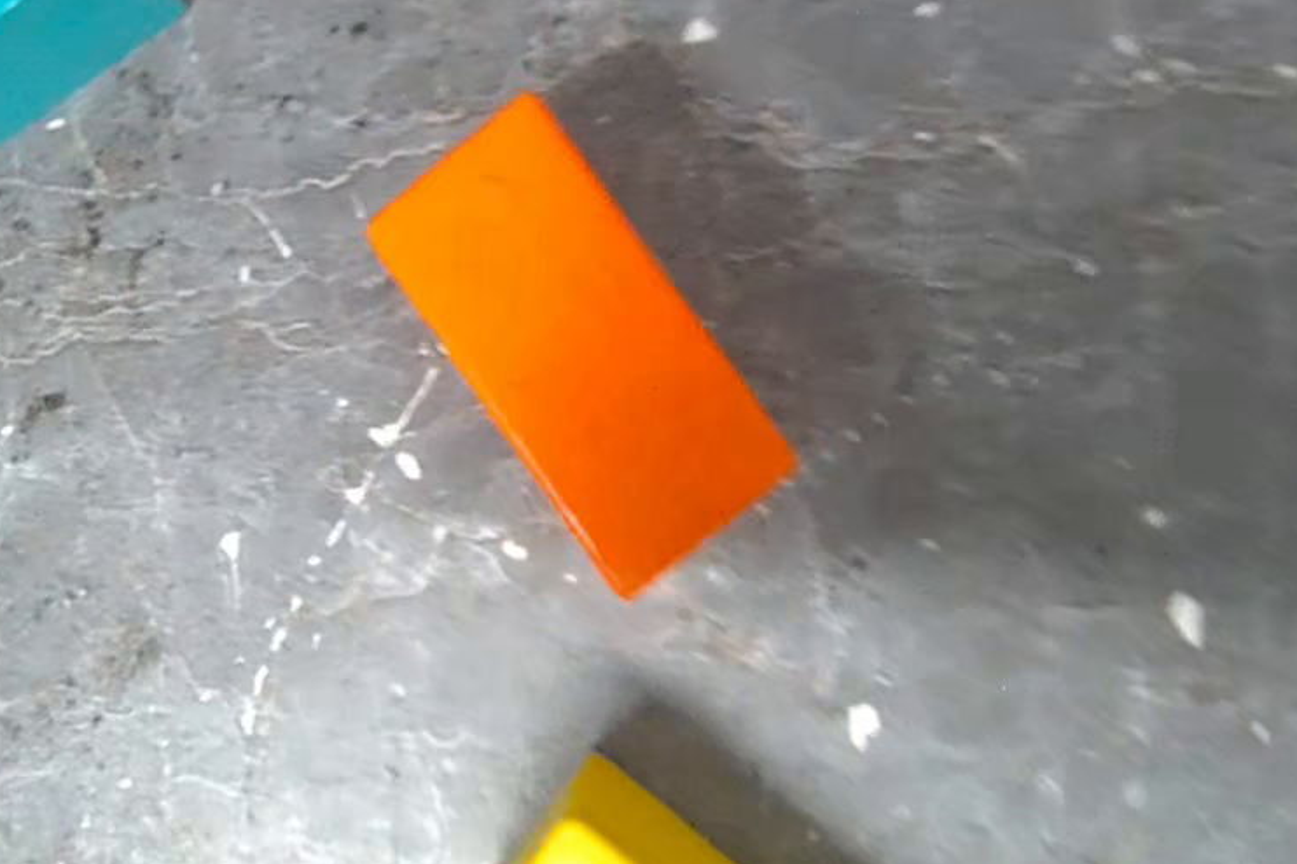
From the image, the width of the orange block at (563, 324) is estimated at 1.1in.
Along its longest axis, the orange block at (563, 324) measures 2.3in.
Along the camera's viewing axis, the orange block at (563, 324) is 6.2in out.
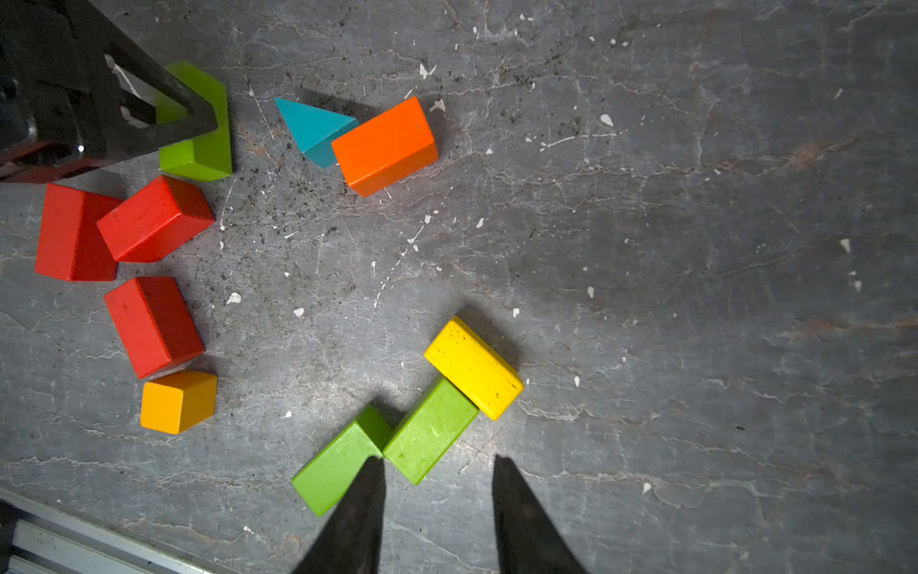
From the image, the width of the green block at (441, 415) is estimated at 1.2in.
Along its longest axis, the green block at (441, 415) measures 2.4in.
Along the camera's viewing axis, the red block at (167, 214) is 8.4in out.
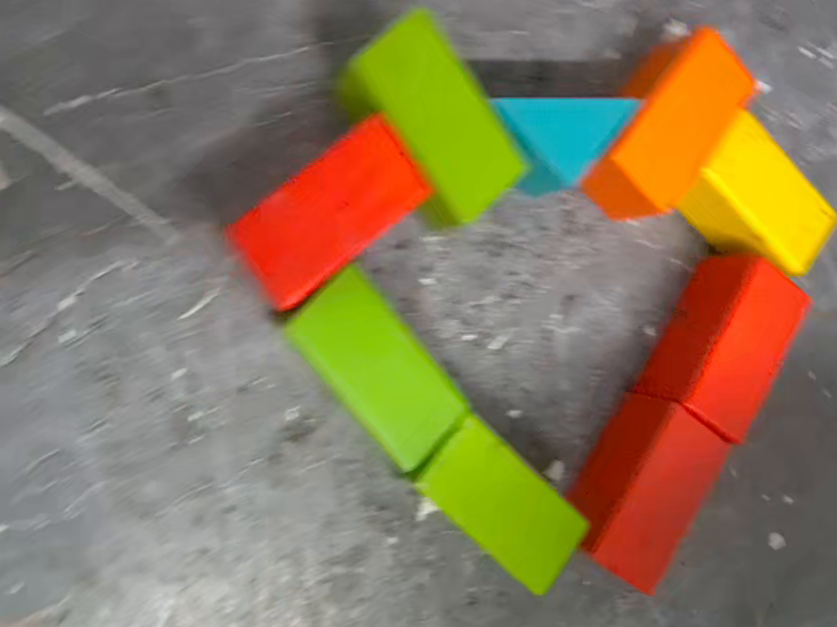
From the image, the width of the red block at (356, 190) is estimated at 1.1in.
Along its longest axis, the red block at (356, 190) measures 2.3in.
Along the camera's viewing axis, the red block at (356, 190) is 8.1in out.
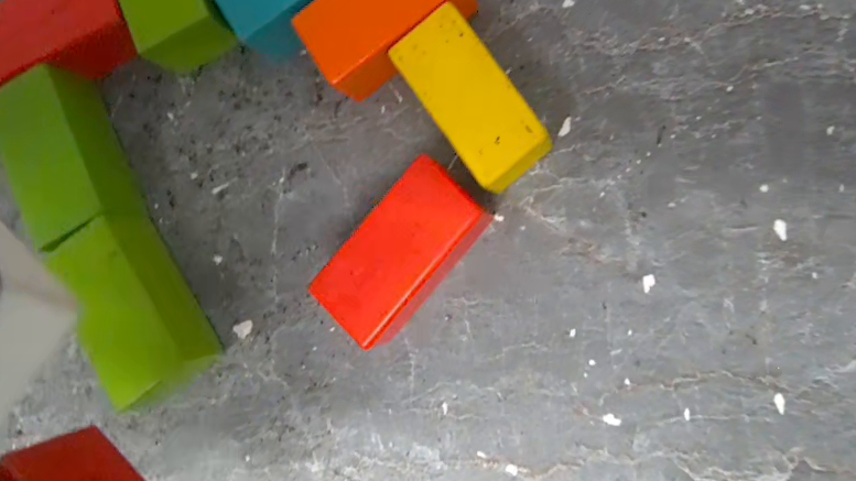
Along the camera's viewing axis, the red block at (428, 221) is 9.9in out.
